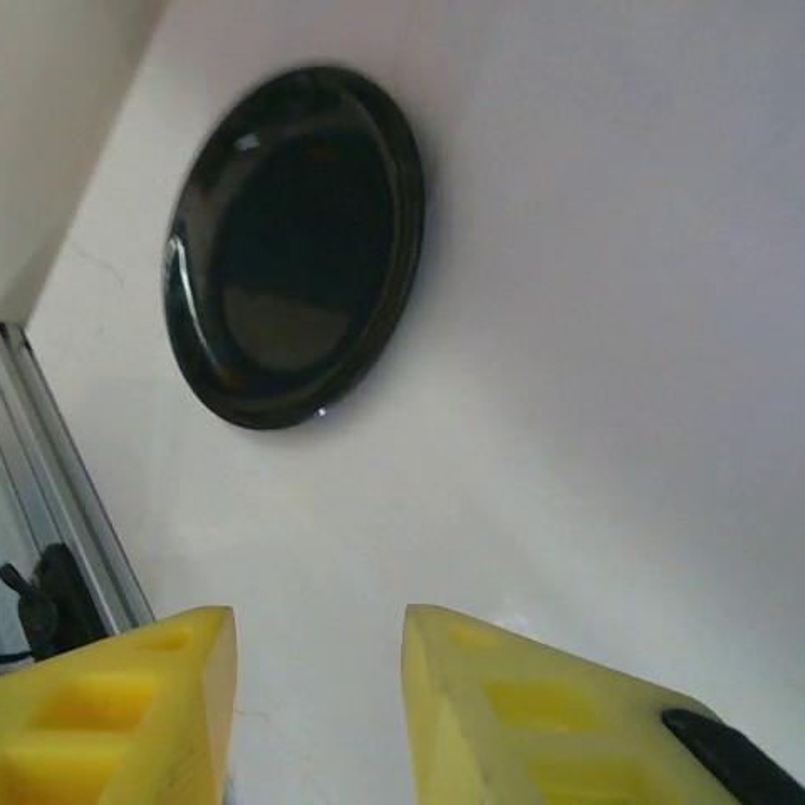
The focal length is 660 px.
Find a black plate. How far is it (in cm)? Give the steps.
Location: (294, 244)
Opposite edges: (235, 423), (352, 71)
Apparent size = √((352 - 235)² + (423 - 71)²) = 371 px
Physical size ≈ 14.5 cm
Depth = focal length × physical size / apparent size = 660 × 14.5 / 371 = 25.8 cm
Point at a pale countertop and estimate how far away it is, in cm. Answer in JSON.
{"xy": [618, 334], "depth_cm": 19.3}
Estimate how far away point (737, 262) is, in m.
0.173
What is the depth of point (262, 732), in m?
0.283
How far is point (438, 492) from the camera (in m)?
0.232
